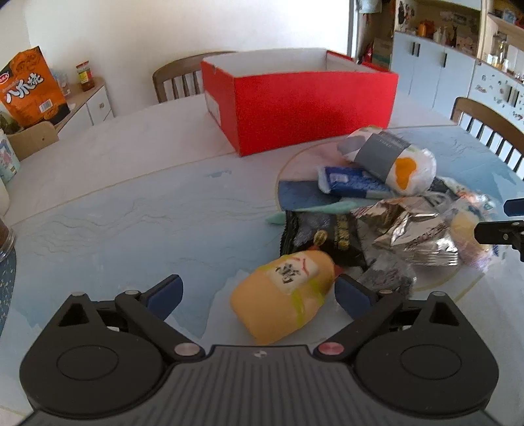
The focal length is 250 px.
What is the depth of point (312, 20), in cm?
109.7
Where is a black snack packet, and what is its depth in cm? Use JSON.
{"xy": [333, 232], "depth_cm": 17.6}
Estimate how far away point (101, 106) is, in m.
0.868
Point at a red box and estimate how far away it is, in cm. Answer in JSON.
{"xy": [268, 99], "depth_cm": 26.8}
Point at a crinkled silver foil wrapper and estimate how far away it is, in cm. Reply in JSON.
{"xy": [410, 228], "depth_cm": 17.3}
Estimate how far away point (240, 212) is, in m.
0.239
